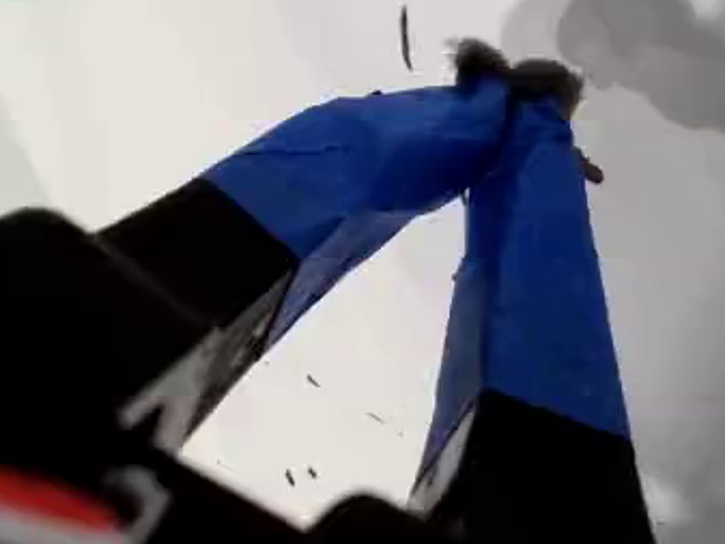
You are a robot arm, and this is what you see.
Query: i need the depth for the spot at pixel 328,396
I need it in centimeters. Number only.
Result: 27.2
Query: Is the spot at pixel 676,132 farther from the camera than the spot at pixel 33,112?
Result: No.
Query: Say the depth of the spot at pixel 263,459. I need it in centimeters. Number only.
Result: 30.1
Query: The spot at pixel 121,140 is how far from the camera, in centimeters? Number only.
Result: 31.5
